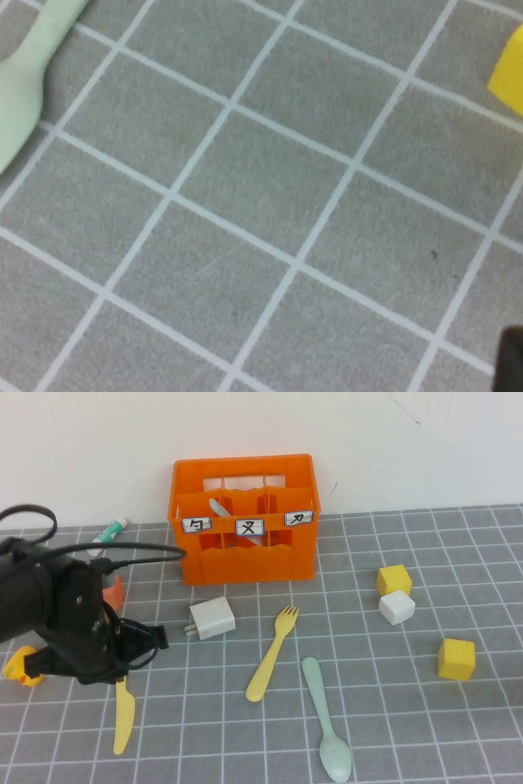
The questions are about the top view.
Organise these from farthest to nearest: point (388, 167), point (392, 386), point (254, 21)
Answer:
point (254, 21) > point (388, 167) > point (392, 386)

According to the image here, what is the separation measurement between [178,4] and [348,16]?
6.3 centimetres

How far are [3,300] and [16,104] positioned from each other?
0.216 feet

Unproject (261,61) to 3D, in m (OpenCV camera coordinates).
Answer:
(0.000, -0.048, 0.288)

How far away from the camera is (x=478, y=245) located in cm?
26.1

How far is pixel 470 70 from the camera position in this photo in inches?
11.18

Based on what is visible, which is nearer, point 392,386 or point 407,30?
point 392,386

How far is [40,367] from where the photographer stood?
25.2 cm

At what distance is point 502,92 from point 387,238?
0.064 meters

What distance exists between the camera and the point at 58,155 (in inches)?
10.93

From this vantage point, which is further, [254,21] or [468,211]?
[254,21]

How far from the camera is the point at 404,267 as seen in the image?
0.259 meters

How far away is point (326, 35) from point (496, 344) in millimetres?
121

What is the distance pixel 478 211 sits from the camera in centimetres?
26.5

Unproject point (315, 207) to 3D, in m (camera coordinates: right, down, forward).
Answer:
(0.018, 0.004, 0.267)

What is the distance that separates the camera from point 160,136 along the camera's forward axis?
279 mm

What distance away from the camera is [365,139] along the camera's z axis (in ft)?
0.904

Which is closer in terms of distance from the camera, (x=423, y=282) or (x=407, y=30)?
(x=423, y=282)

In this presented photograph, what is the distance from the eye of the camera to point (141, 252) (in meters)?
0.264

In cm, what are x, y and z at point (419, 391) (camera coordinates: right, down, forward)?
(4.7, 5.8, 24.6)

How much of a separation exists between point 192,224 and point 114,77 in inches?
2.51

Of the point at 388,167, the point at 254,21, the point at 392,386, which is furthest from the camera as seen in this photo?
the point at 254,21

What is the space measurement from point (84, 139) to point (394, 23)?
0.118 meters
